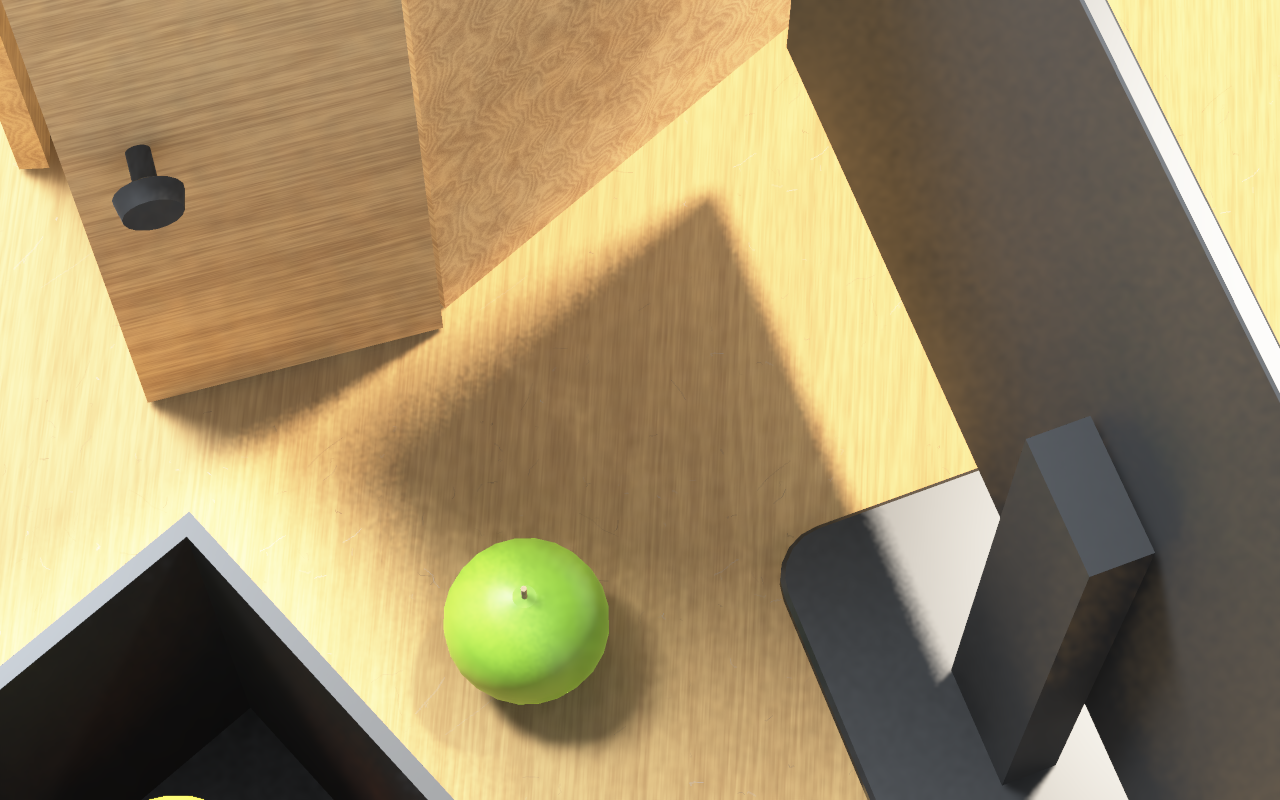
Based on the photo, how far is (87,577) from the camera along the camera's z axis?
1386 mm

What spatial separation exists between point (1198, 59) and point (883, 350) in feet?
0.70

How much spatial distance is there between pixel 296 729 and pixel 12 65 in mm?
321

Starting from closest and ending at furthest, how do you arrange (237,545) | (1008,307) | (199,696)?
(1008,307) < (199,696) < (237,545)

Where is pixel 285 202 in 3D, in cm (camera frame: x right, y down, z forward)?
(-14.3, -8.0, 127.4)

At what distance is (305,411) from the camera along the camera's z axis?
1.42m

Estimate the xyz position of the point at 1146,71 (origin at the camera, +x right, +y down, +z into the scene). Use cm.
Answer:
(23.8, -15.5, 148.5)

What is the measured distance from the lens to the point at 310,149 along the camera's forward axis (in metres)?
1.24

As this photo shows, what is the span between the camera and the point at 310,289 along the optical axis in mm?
1354

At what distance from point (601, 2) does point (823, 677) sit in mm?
304

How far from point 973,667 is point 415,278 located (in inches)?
11.57

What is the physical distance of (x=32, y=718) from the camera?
1.18 m

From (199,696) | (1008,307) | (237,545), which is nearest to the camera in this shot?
(1008,307)

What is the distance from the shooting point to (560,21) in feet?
4.24

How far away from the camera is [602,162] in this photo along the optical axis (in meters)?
1.45

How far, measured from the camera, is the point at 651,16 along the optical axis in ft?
4.46

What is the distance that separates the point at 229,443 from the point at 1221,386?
569 mm

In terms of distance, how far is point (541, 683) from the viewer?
4.332ft

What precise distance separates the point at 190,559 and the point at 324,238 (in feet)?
0.62

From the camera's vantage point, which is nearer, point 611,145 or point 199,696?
point 199,696

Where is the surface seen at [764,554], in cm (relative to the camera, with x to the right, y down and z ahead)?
(5.5, 6.8, 139.2)

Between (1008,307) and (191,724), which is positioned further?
(191,724)
